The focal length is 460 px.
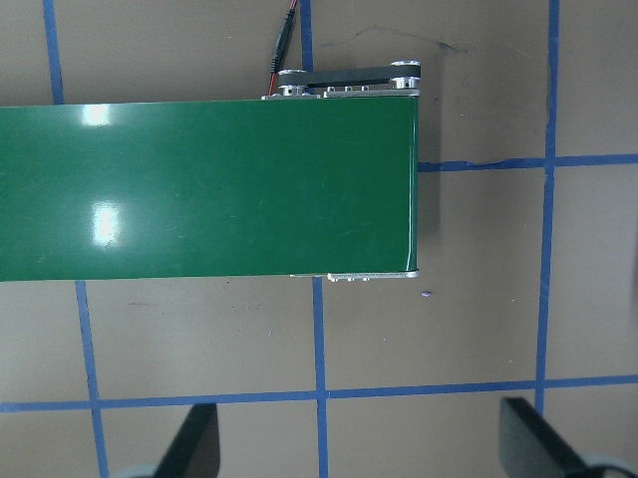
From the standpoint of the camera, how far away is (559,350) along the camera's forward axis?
50.3 centimetres

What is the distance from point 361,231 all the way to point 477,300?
17.5cm

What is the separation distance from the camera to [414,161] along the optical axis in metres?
0.392

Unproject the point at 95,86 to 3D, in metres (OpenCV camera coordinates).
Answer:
(-0.220, -0.147, 0.444)

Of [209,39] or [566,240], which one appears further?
[566,240]

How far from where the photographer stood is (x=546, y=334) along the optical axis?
49.9cm

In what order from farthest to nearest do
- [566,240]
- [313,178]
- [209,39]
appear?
1. [566,240]
2. [209,39]
3. [313,178]

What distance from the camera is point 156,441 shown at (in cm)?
51.4

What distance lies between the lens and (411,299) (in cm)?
48.9

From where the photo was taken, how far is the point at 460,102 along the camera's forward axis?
45.4cm

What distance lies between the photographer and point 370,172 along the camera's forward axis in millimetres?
392

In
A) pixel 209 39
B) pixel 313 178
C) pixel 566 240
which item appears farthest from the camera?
pixel 566 240

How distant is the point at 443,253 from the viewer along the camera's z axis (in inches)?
18.93

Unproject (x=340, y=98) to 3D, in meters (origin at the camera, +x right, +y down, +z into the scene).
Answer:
(0.014, -0.116, 0.382)

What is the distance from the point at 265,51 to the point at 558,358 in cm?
44.6

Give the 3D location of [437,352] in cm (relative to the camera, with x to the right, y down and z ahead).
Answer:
(12.4, 12.4, 50.0)

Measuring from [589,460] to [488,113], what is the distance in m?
0.413

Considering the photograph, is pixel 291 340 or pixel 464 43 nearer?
pixel 464 43

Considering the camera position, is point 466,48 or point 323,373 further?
point 323,373

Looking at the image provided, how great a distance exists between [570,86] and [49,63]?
1.661 ft

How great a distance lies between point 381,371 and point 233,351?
16.2 cm

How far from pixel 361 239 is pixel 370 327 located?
0.438 feet

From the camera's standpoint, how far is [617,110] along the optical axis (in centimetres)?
45.8
